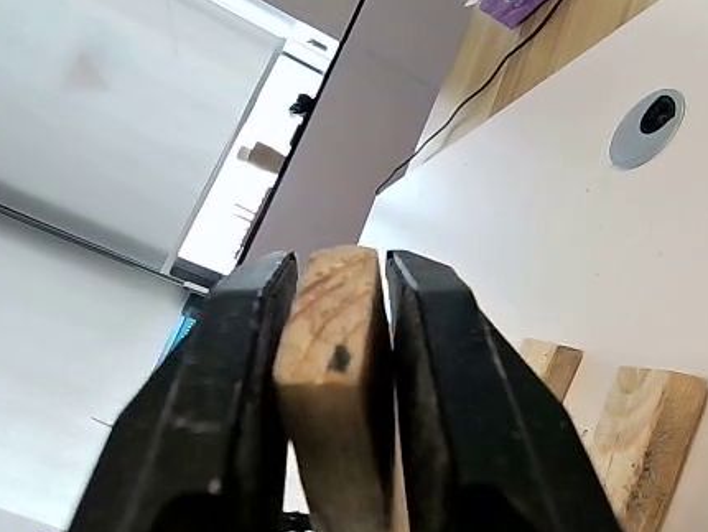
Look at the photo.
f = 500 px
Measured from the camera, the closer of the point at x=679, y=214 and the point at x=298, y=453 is the point at x=298, y=453.
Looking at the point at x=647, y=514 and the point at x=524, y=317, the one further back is the point at x=524, y=317.
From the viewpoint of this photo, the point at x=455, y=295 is 7.4 cm away.
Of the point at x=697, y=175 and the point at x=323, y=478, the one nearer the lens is the point at x=323, y=478.
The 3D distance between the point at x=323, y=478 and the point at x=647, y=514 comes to 20.4 cm.
